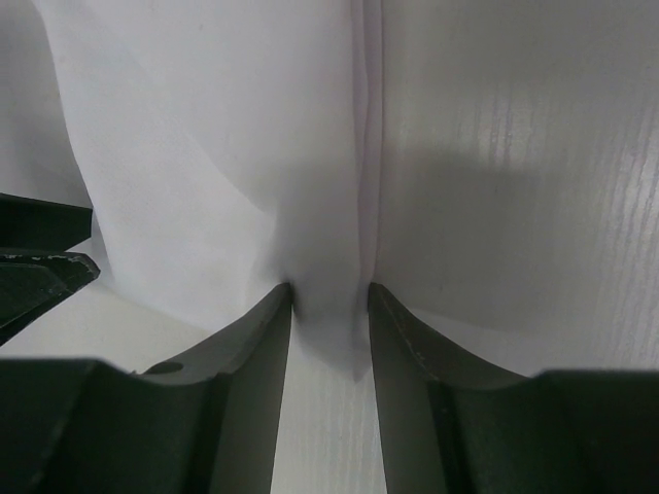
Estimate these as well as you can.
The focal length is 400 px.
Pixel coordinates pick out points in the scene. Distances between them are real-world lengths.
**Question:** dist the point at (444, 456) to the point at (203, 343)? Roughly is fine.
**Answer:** about 6 cm

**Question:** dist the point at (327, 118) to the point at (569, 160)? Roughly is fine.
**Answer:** about 8 cm

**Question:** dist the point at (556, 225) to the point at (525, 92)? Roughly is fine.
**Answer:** about 4 cm

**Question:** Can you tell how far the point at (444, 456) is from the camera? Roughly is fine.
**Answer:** about 6 cm

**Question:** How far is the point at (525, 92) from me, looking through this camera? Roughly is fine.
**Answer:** about 12 cm

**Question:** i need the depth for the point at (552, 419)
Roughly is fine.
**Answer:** about 3 cm

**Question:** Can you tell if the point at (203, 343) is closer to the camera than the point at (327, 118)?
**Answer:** yes

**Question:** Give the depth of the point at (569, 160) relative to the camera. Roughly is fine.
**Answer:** about 12 cm

